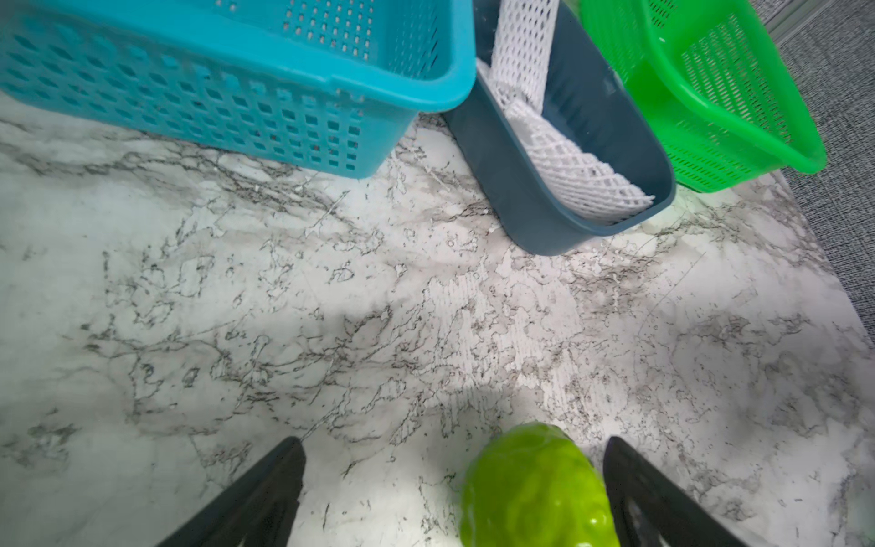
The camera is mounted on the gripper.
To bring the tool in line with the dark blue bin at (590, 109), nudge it right.
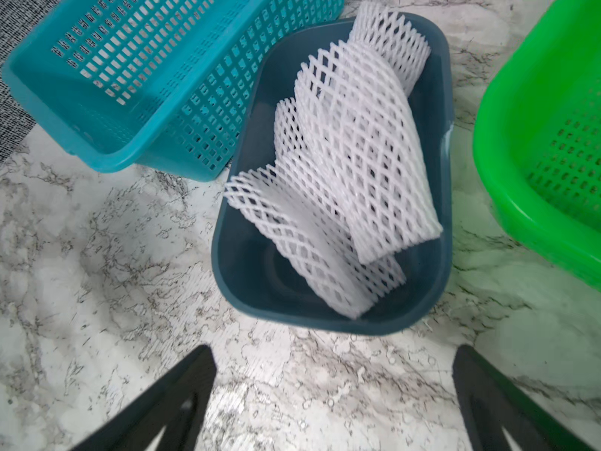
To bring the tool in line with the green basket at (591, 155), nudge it right.
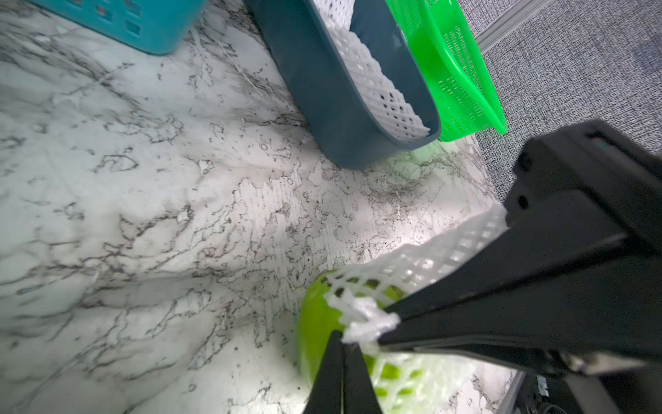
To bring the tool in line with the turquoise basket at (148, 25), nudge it left.
